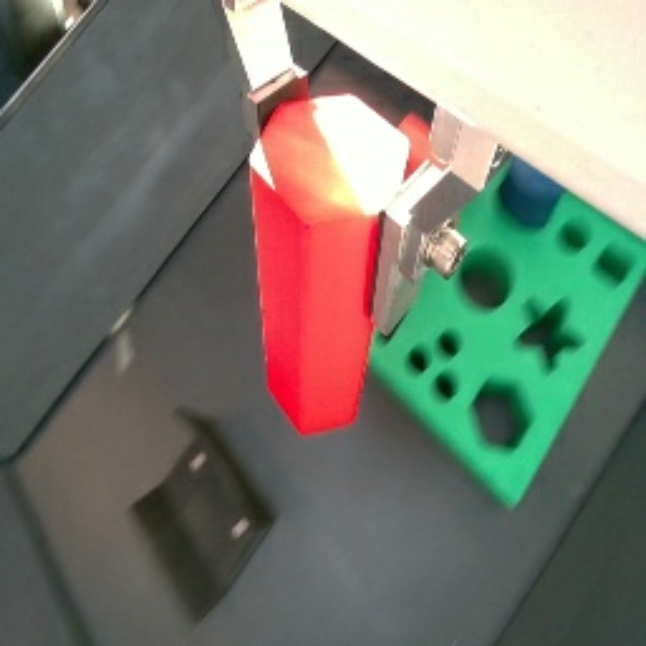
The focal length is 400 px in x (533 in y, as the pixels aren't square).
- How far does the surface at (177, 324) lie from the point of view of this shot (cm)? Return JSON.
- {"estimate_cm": 50.6}
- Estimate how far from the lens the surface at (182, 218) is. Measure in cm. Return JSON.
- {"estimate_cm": 52.3}
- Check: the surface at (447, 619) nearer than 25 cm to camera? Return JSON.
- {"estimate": false}
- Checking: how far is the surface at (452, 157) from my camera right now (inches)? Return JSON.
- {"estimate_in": 3.9}
